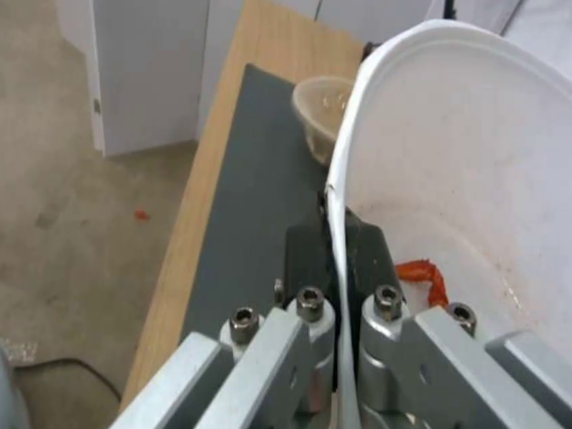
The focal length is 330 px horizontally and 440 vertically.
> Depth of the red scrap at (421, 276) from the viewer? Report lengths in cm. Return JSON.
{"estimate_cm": 20.0}
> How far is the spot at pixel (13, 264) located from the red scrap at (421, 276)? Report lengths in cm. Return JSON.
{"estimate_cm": 130.5}
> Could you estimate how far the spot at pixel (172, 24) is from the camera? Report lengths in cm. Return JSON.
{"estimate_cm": 127.8}
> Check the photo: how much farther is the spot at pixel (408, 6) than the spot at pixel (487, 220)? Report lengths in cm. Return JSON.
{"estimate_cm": 98.6}
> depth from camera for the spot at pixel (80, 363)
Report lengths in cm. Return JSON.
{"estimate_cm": 98.4}
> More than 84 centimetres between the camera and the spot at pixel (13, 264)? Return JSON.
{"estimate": true}
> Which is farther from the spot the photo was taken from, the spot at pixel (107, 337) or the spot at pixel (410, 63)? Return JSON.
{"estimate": "spot at pixel (107, 337)"}
